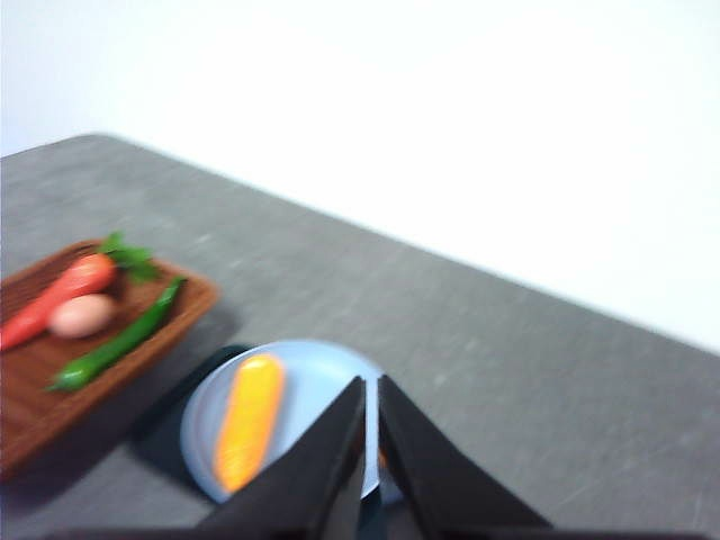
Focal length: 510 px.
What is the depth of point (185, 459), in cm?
45.0
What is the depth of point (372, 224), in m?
0.86
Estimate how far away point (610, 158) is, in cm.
66.2
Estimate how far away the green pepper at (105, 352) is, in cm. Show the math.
True size ≈ 14.9 cm
Edge pixels: (59, 390), (176, 295)
Size in the image = √((176 − 59)² + (390 − 295)²) = 151 px
Distance = focal length × true size / size in the image = 510 × 14.9 / 151 = 50.3 cm
